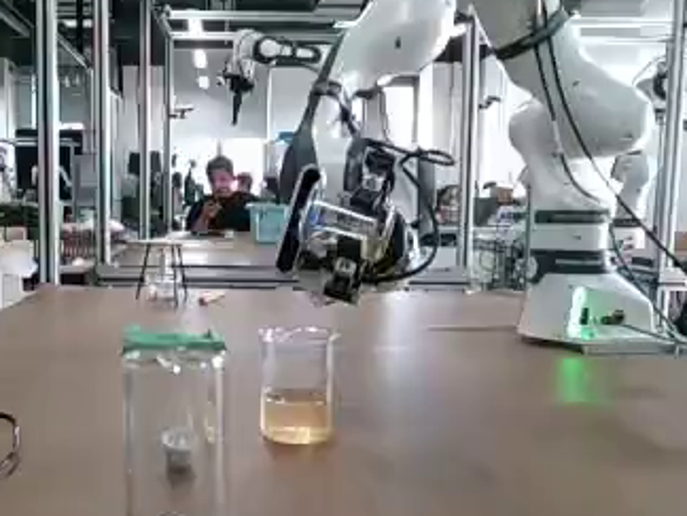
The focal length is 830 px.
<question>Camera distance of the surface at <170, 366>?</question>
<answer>13 cm.</answer>
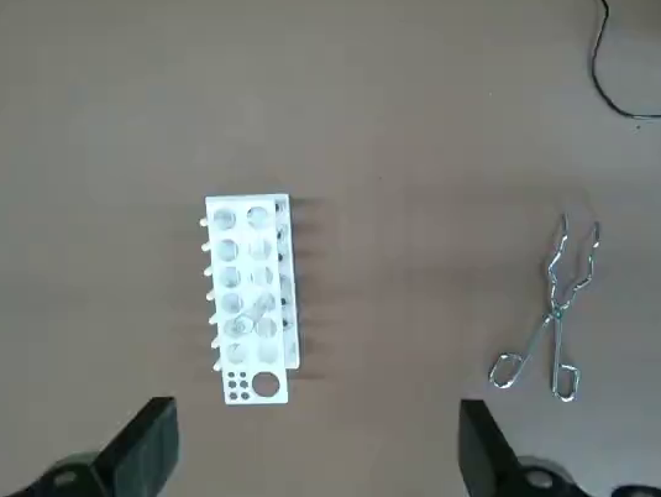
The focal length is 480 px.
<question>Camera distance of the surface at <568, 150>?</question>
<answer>55 cm.</answer>
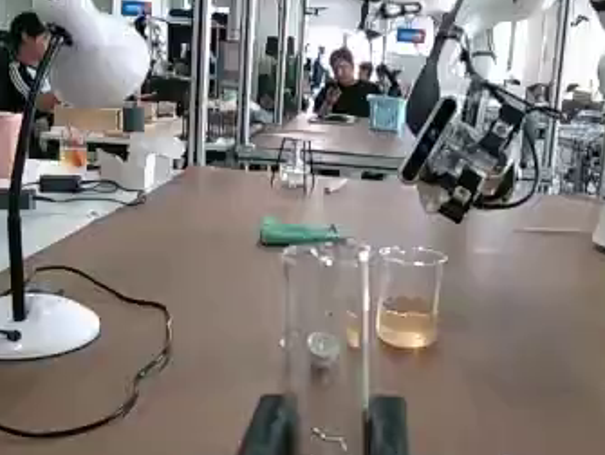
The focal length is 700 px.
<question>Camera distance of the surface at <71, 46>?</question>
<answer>71 cm.</answer>
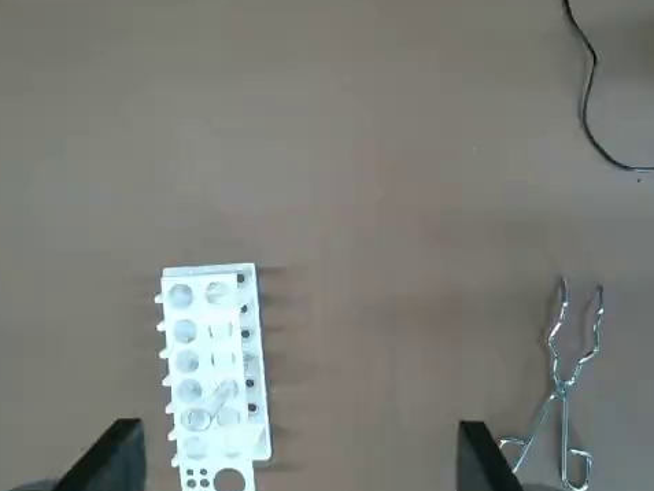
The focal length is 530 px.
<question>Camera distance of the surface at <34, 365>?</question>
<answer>60 cm.</answer>
